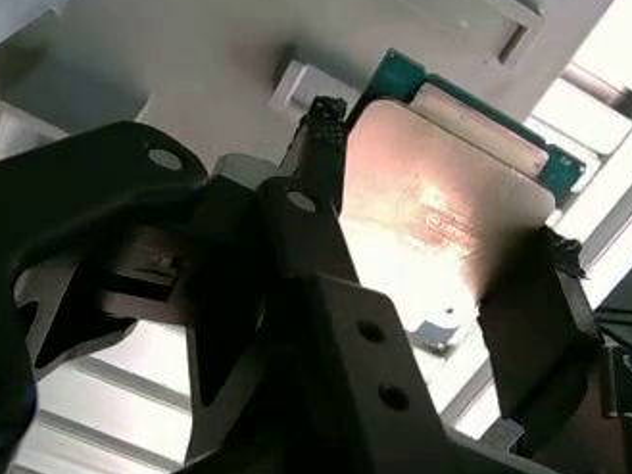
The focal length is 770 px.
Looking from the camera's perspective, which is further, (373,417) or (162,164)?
(162,164)

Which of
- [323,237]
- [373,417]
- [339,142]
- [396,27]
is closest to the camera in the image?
[373,417]

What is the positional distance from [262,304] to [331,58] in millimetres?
153

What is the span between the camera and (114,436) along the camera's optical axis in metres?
0.34

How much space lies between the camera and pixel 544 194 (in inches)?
5.58

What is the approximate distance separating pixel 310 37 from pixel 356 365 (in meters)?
0.17

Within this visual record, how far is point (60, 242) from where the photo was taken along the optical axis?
0.09m

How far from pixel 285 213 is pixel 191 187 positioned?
0.044 ft

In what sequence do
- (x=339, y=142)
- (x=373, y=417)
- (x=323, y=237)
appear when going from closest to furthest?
(x=373, y=417) → (x=323, y=237) → (x=339, y=142)

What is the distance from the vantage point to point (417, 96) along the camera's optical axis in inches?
5.32

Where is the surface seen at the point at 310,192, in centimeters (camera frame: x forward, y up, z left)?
(11.4, 0.7, 0.1)

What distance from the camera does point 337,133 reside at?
13.6 centimetres

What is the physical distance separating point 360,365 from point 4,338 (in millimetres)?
34

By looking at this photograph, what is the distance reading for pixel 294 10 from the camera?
234 mm

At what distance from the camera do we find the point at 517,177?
140 mm

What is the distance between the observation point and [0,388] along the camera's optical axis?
0.07m

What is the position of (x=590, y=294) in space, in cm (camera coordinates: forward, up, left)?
(28.6, -2.2, -10.6)

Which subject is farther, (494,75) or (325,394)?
(494,75)

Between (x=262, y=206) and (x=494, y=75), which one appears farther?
(x=494, y=75)

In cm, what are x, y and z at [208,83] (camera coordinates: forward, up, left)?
(24.8, 4.9, 3.4)

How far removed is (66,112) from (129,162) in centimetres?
13.3

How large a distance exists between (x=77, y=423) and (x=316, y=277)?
0.28 m

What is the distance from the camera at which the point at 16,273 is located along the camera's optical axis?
0.265ft
